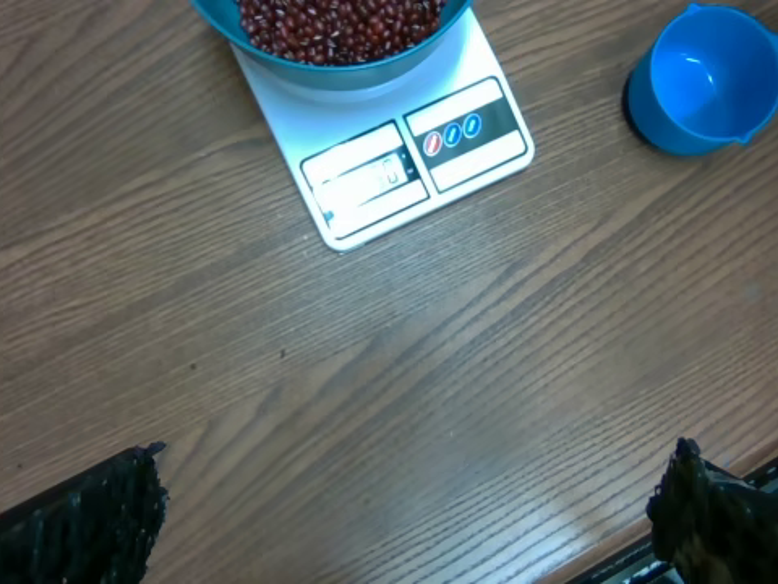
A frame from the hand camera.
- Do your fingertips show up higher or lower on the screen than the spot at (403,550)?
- higher
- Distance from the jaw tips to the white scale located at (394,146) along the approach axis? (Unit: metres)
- around 0.274 m
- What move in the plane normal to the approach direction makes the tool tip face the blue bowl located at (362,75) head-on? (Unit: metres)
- 0.030 m left, 0.054 m up
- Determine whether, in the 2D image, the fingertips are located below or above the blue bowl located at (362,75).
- below
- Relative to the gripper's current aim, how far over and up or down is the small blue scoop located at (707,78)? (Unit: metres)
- 0.201 m right, 0.046 m up
